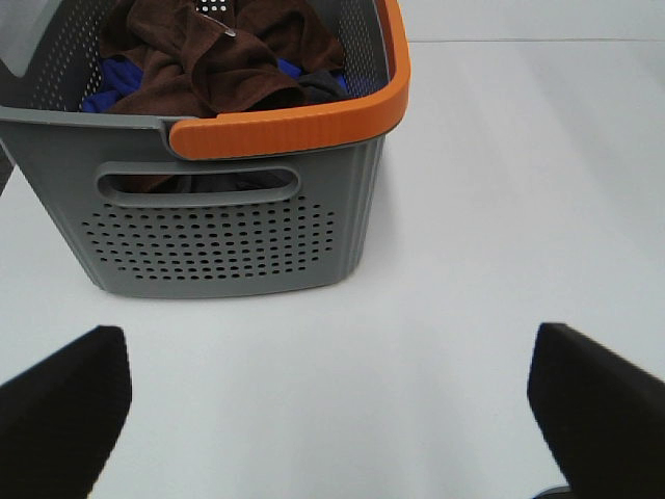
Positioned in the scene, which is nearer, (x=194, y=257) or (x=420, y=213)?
(x=194, y=257)

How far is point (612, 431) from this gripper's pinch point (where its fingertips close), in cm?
5.8

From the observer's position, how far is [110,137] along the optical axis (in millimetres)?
282

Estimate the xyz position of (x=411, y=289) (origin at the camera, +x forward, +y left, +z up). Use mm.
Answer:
(436, -69, -54)

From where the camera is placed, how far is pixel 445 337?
40.7cm

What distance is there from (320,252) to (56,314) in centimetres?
21.5

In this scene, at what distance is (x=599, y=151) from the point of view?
1.863 ft

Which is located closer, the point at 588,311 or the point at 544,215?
the point at 588,311

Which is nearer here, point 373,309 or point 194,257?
point 194,257

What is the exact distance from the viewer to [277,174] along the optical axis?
33.0cm

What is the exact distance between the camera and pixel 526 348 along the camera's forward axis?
40.3 cm

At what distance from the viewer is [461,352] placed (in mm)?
399

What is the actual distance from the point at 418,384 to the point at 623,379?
303mm

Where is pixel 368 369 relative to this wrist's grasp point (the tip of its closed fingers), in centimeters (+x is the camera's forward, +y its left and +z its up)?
(26.6, -2.9, -7.6)

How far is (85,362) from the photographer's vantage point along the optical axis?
9.9 cm

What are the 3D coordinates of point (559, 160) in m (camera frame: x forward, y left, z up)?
(0.555, -0.246, 0.071)

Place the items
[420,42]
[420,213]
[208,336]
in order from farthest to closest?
1. [420,42]
2. [420,213]
3. [208,336]

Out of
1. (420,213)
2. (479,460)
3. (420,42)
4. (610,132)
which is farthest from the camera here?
(420,42)

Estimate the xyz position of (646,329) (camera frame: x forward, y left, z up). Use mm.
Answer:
(420, -256, -83)

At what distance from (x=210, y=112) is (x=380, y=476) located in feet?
0.955

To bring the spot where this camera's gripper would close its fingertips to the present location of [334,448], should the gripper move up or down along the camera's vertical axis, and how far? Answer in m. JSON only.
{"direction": "down", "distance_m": 0.118}

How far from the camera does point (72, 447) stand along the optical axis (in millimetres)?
96

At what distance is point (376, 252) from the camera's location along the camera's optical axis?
1.517 feet

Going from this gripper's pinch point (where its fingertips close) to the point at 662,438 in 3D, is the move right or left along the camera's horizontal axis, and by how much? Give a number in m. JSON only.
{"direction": "right", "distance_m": 0.051}

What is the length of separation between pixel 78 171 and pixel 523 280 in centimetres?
35.5

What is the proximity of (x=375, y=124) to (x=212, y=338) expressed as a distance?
0.214 m

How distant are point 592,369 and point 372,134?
0.719ft
